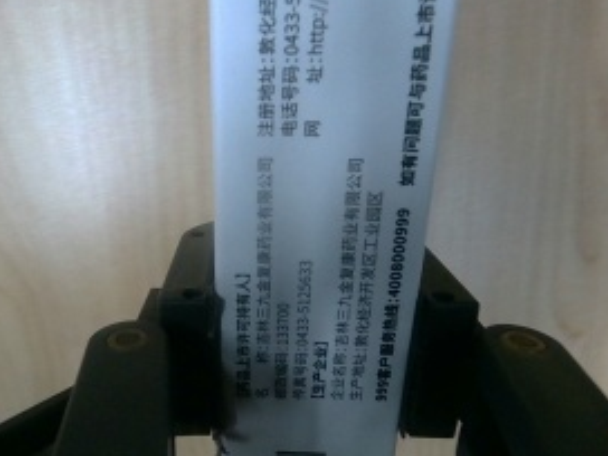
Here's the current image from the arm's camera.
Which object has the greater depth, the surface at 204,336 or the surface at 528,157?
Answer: surface at 528,157
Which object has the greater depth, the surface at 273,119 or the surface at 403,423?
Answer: surface at 403,423
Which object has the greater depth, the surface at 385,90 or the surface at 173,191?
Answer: surface at 173,191
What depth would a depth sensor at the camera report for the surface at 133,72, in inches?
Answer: 6.0
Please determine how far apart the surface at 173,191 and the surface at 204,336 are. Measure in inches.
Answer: 4.0
